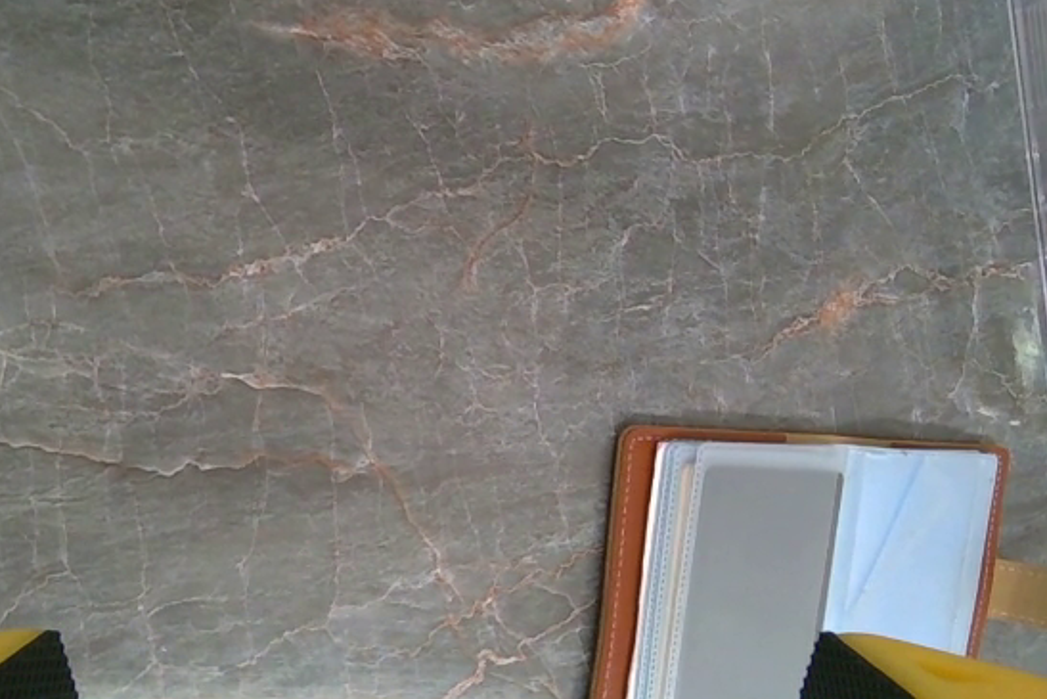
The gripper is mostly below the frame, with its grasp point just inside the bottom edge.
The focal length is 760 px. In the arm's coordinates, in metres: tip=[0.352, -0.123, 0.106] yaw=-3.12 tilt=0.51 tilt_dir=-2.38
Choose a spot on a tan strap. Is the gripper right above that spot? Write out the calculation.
Tan strap: at (1021, 586)
Where the gripper would land: (290, 494)
Gap right in the image ≈ 0.263 m
Gap up in the image ≈ -0.063 m
Image right, in the arm's axes = (cos(yaw), sin(yaw)) = (cos(-3.12), sin(-3.12)) = (-1.000, -0.022)
Image up, in the arm's axes = (-sin(yaw), cos(yaw)) = (0.022, -1.000)
Move = gap right × image right + gap up × image up = 0.263 × (-1.000, -0.022) + (-0.063) × (0.022, -1.000) = (-0.264, 0.057) m
New position = tip + move = (0.352, -0.123) + (-0.264, 0.057) = (0.088, -0.066) m
Length of the move = √((-0.264)² + 0.057²) = 0.270 m
Lined up (within 0.02 m)? 0.270 ≥ 0.02, so no
